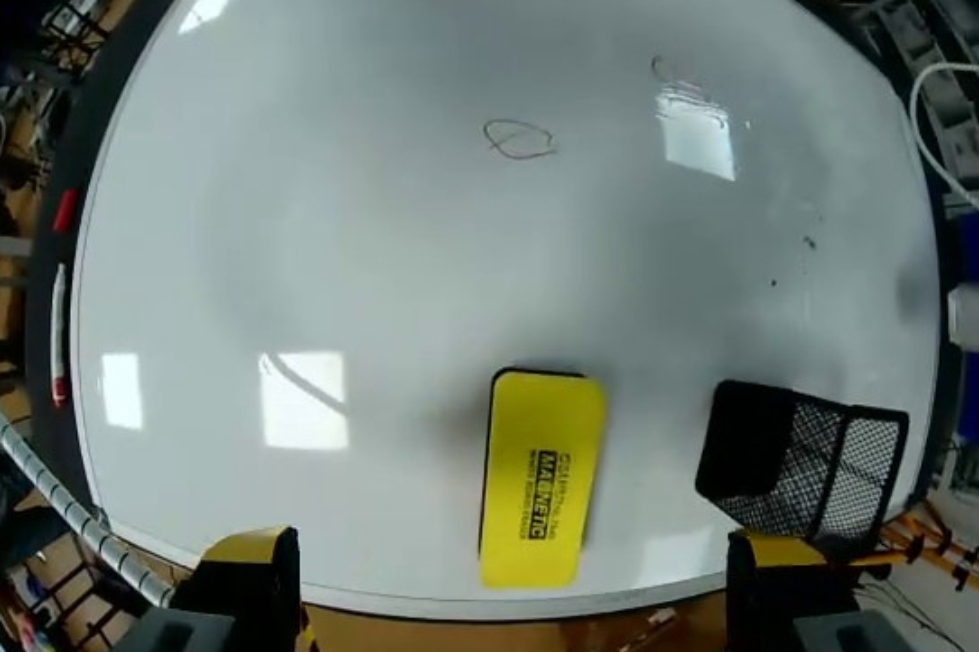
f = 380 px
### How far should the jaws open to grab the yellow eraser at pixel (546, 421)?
1.9 in.

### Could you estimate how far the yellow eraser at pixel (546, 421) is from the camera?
6.4 in.

